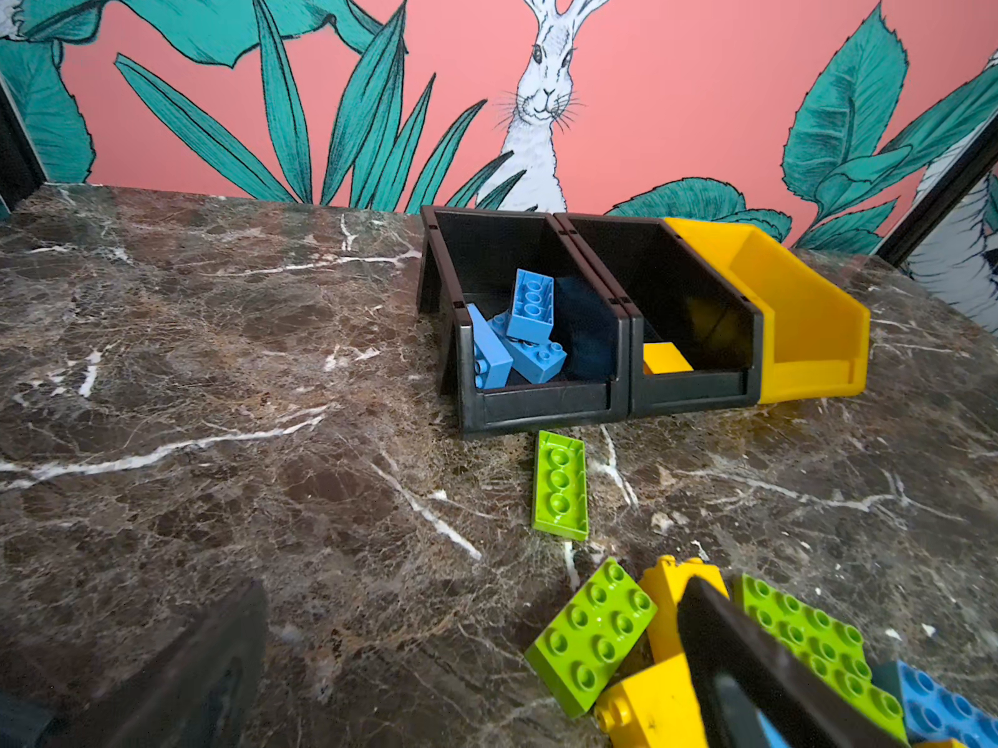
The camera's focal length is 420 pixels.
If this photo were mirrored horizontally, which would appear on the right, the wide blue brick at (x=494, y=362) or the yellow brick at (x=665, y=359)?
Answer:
The wide blue brick
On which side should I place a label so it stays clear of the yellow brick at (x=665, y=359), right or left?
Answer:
Left
